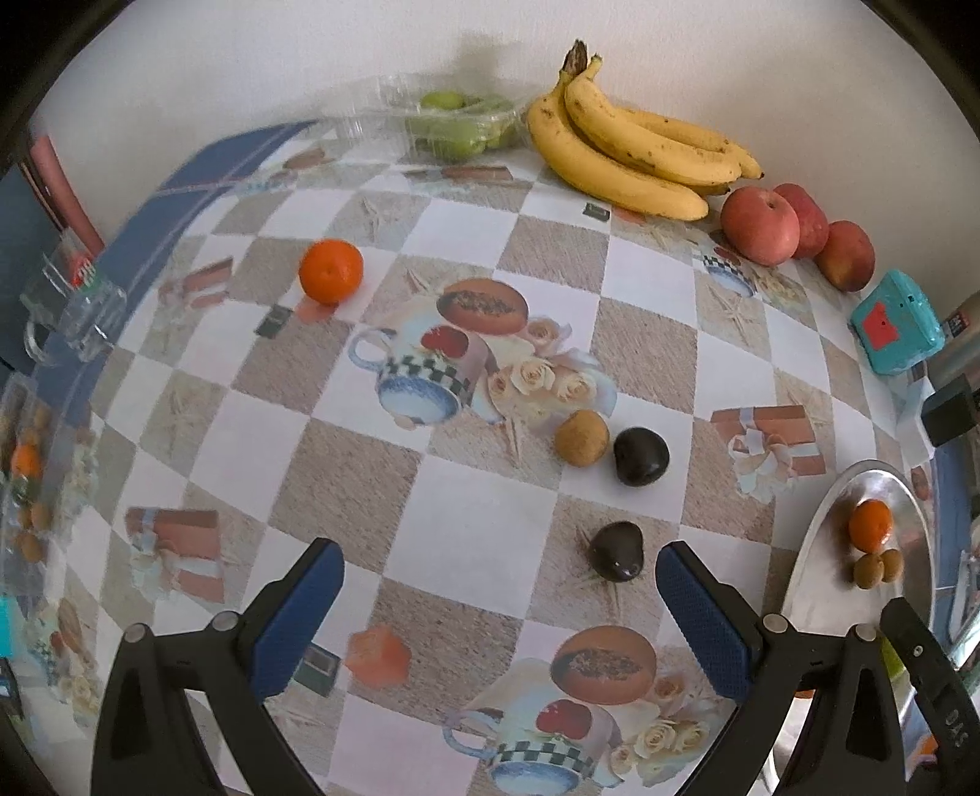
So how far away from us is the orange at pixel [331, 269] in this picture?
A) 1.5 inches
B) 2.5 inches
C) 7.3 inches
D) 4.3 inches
C)
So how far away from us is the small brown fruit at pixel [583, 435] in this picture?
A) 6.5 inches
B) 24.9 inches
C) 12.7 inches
A)
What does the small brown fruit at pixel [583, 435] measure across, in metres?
0.026 metres.
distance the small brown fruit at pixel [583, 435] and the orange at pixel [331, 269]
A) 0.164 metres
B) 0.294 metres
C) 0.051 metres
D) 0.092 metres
A)
